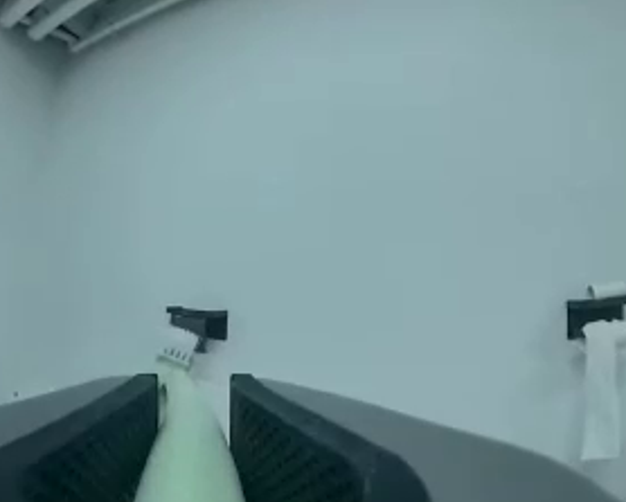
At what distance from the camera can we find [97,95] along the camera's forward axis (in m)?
1.336

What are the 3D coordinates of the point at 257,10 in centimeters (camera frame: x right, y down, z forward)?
(-16.6, -97.5, 118.3)

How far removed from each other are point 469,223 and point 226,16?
1.213 m

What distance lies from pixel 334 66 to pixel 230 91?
38.9 cm

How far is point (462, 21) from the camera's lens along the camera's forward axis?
1003 millimetres

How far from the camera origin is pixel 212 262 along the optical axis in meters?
1.089

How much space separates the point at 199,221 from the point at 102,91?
0.955 m

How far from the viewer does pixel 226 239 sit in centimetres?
109.0

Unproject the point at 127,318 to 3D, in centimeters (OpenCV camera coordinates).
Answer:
(-67.3, 27.2, 113.6)

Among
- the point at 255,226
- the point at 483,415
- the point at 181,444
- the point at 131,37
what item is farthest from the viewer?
the point at 131,37

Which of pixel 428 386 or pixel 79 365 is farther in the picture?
pixel 79 365

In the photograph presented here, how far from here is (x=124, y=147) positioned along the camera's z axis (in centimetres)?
124.4

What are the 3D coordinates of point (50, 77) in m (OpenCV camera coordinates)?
(-1.430, -0.992, 1.374)

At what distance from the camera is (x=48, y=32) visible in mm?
1166

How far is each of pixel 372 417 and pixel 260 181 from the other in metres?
1.053

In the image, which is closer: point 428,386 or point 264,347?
point 428,386

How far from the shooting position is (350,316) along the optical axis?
98.0 cm

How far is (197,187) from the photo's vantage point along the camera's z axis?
3.732 ft

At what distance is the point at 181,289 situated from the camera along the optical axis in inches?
43.38

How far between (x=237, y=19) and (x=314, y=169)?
773mm

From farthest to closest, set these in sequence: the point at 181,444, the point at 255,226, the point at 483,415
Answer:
1. the point at 255,226
2. the point at 483,415
3. the point at 181,444

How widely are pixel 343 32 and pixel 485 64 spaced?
0.477 meters
